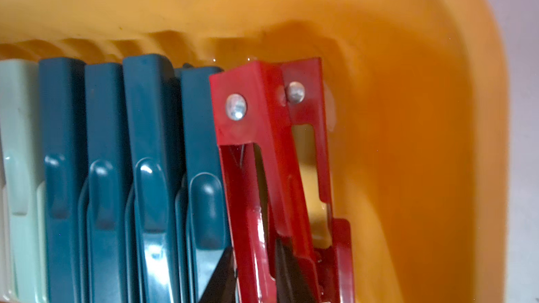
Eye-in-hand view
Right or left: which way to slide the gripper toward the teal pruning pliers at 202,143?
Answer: Going by the photo, left.
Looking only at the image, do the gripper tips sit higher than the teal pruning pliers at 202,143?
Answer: No.
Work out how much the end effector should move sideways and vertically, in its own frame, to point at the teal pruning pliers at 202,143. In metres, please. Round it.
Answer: Move the gripper 0.03 metres left and 0.03 metres up.
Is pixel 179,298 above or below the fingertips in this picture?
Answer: Pixel 179,298 appears below the fingertips in the picture.
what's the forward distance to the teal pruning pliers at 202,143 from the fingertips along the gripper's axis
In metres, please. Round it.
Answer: I'd say 0.03 metres.
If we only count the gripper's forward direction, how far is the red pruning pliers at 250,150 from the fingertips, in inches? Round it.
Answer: Roughly 1 inch ahead of the tips.
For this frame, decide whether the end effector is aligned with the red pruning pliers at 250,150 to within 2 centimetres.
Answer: No
